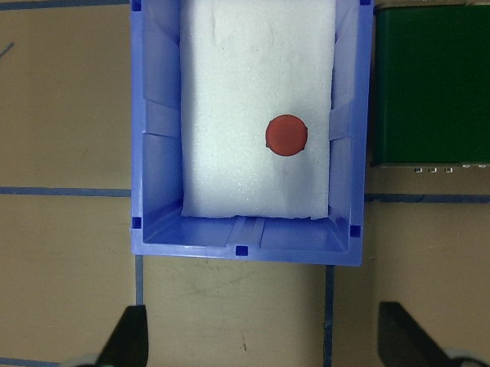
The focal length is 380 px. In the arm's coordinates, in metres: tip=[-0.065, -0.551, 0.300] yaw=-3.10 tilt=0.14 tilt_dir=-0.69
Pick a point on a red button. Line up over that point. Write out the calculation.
Red button: pixel (287, 132)
Going straight down, the gripper lands at: (267, 230)
Gap right in the picture ≈ 0.021 m
Gap up in the picture ≈ 0.095 m
Picture right, in the arm's axes = (cos(yaw), sin(yaw)) = (cos(-3.10), sin(-3.10)) = (-0.999, -0.042)
Picture up, in the arm's axes = (-sin(yaw), cos(yaw)) = (0.042, -0.999)
Move = gap right × picture right + gap up × picture up = 0.021 × (-0.999, -0.042) + 0.095 × (0.042, -0.999) = (-0.017, -0.096) m
Target = tip + move = (-0.065, -0.551) + (-0.017, -0.096) = (-0.082, -0.647) m
Distance to move = √((-0.017)² + (-0.096)²) = 0.097 m
Lined up before moving (within 0.02 m)? 0.097 ≥ 0.02, so no
